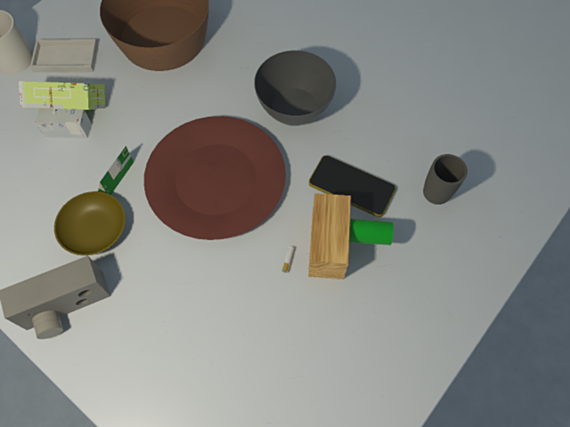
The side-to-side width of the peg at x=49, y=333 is 0.04 m.
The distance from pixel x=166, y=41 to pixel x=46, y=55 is 0.24 m.
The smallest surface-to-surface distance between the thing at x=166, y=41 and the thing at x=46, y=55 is 0.04 m.
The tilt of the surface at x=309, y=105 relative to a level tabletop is 0 deg.
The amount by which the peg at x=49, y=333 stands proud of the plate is 0.03 m.
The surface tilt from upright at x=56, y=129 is 0 deg.
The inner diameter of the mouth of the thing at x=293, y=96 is 0.14 m.
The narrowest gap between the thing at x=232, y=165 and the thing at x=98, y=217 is 0.04 m.
